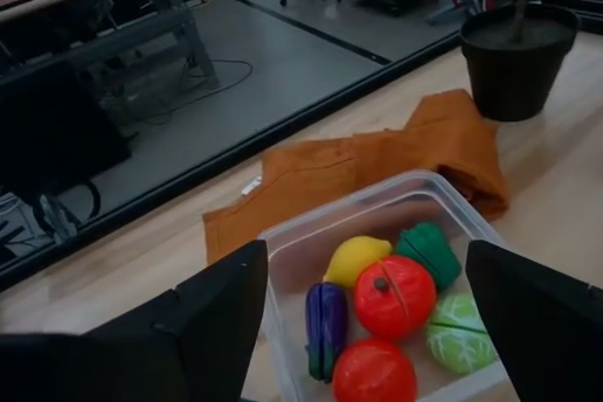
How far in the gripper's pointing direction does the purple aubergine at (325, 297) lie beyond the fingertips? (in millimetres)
Roughly 148 mm.

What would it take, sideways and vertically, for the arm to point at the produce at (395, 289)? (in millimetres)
Adjust 31 mm right and 92 mm down.

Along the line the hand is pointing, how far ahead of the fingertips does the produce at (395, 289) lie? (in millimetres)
Around 123 mm to go.

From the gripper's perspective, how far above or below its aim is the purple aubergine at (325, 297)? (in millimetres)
Move 116 mm down.

